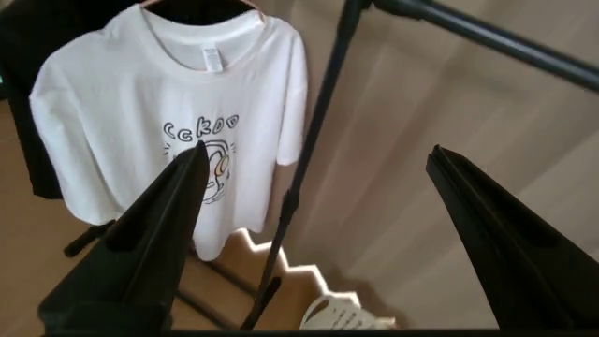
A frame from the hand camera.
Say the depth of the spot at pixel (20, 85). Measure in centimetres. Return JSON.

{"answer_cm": 51.0}

